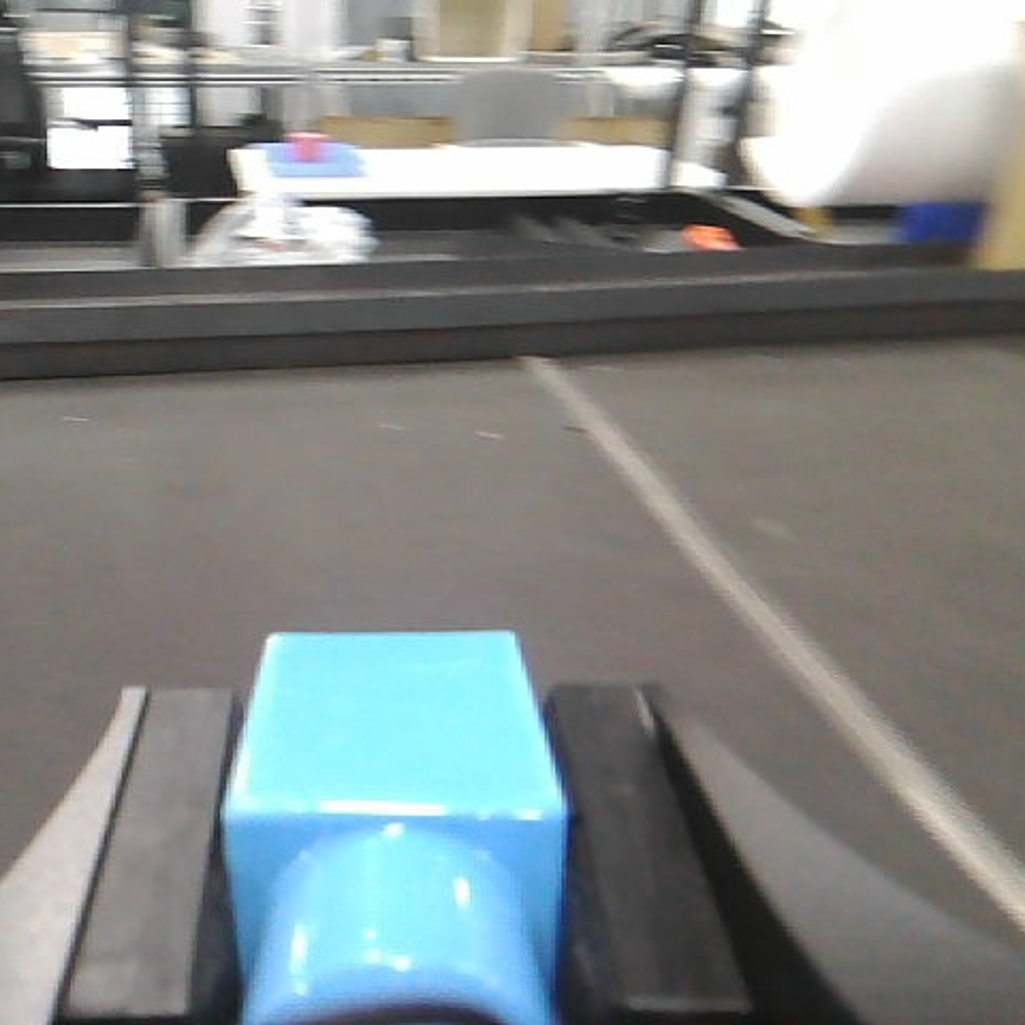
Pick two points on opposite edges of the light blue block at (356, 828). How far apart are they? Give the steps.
Physical span ≈ 3.0 cm
Edges: (225, 828), (564, 828)
Apparent span = 564 - 225 = 339 px
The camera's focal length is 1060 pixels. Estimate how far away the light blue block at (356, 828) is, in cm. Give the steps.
Depth = focal length * physical span / apparent span = 1060 * 3.0 / 339 = 9.4 cm
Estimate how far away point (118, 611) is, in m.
0.713
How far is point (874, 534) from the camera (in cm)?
82.2
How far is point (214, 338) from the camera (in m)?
1.052
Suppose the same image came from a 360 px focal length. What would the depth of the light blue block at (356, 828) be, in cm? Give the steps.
Depth = focal length * physical span / apparent span = 360 * 3.0 / 339 = 3.2 cm
